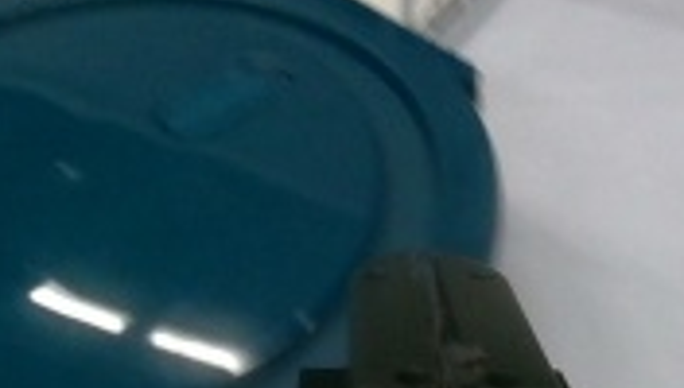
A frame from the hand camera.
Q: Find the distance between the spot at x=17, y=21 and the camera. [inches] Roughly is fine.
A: About 7 in from the camera.
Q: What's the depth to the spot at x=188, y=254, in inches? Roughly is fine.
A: Roughly 5 in.
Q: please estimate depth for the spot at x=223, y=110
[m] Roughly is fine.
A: Somewhere near 0.17 m.
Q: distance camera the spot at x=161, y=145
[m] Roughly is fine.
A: I'd say 0.15 m.
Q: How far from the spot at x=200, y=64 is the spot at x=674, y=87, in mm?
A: Just about 169 mm.
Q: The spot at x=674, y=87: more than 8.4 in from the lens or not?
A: yes
